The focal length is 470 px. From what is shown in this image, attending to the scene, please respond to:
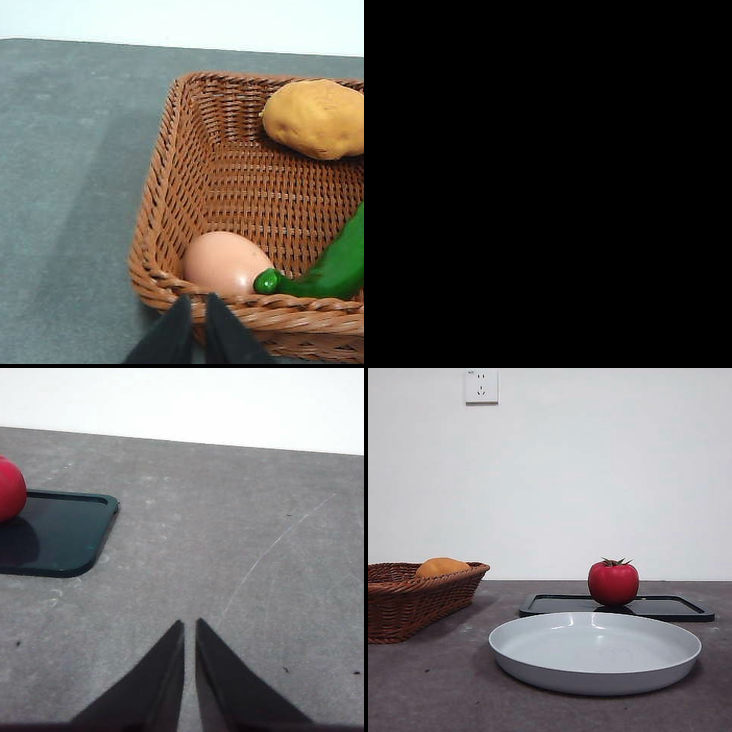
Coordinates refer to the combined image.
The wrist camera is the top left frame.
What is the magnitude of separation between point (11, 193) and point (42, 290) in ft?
0.359

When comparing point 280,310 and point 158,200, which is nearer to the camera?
point 280,310

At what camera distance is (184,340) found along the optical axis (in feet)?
0.315

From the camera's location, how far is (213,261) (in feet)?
0.787

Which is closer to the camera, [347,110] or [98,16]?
[347,110]

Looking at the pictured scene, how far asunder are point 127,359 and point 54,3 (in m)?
0.676

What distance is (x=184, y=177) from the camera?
31.3cm

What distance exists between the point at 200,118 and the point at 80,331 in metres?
0.222

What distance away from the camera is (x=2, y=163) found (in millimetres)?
399

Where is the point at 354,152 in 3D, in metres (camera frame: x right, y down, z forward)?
(0.141, -0.024, 0.384)

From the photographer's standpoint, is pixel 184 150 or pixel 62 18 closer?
pixel 184 150

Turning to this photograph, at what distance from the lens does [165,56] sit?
66.7 cm

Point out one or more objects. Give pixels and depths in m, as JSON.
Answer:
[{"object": "green pepper", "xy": [349, 253], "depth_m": 0.266}, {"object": "egg", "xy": [225, 262], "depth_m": 0.239}, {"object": "orange fruit", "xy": [318, 119], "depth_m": 0.369}, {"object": "wicker basket", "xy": [170, 172], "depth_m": 0.284}]

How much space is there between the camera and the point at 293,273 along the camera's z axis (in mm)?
286

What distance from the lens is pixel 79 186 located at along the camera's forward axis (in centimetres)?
37.6

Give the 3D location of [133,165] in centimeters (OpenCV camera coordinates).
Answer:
(-4.2, -1.4, 40.8)

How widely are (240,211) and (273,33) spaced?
0.443 meters

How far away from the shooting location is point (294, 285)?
249 millimetres
